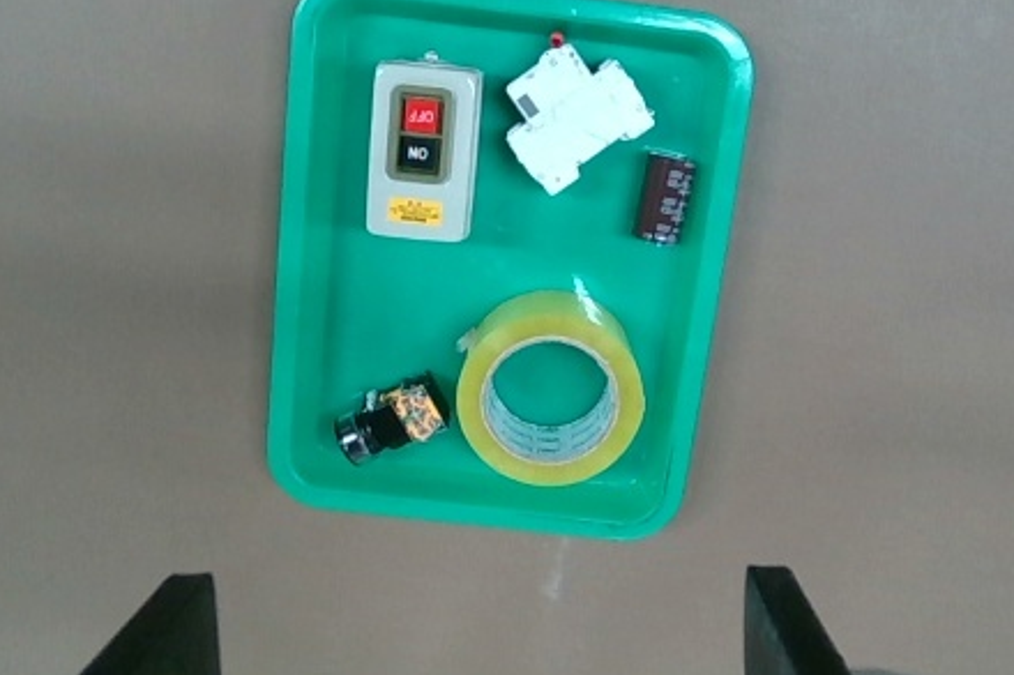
The true width of the tape at <568, 452> is 0.108m.
The depth of the green tray is 0.568m.
The range from the camera to the tape at <568, 452> is 0.549m.
